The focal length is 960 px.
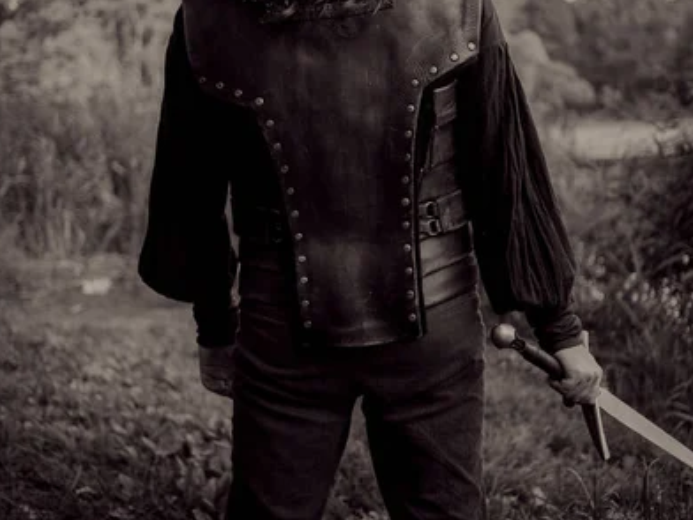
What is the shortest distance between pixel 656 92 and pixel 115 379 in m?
3.81

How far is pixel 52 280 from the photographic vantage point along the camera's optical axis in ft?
22.4

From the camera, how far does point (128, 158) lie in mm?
8129

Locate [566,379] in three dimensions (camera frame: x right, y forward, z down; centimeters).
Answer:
(46, 200, 25)

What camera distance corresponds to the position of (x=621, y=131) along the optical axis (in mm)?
6978

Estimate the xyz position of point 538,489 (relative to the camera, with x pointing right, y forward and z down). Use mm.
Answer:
(702, 3516, 837)

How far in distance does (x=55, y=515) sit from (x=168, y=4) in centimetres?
881

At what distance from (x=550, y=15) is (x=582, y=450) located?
9773 millimetres

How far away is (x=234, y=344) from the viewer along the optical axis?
7.06 feet

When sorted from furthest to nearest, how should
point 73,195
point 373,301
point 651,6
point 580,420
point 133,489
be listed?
point 651,6, point 73,195, point 580,420, point 133,489, point 373,301

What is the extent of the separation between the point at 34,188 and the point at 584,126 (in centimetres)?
482

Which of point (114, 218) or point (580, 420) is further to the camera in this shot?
point (114, 218)

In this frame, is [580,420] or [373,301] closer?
[373,301]

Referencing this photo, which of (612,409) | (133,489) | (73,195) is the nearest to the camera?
(612,409)

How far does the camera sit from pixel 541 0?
13175 mm

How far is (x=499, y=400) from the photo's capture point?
4520 millimetres

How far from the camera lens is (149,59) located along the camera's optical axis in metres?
10.9

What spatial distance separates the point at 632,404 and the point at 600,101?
235 inches

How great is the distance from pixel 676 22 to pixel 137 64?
5754 millimetres

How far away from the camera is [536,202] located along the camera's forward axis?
1972 mm

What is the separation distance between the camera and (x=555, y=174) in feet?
21.7

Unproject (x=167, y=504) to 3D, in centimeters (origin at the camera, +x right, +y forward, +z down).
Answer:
(-63, 340, 85)
